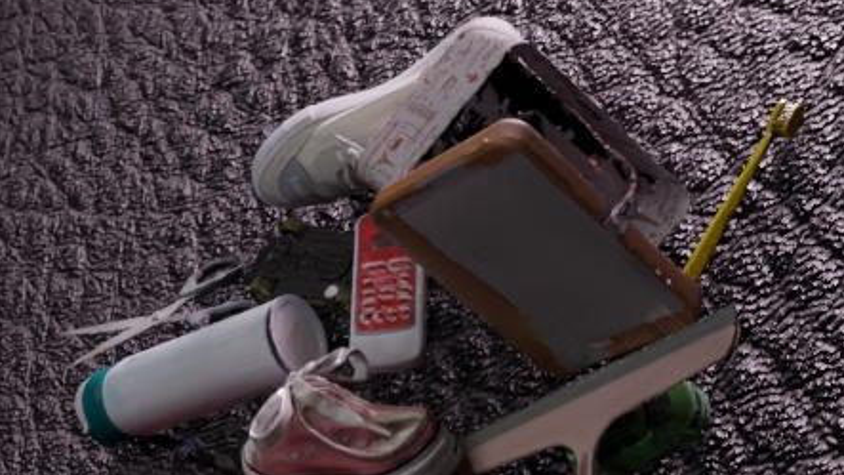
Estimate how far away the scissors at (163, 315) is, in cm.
144.8
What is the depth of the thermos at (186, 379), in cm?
137.1
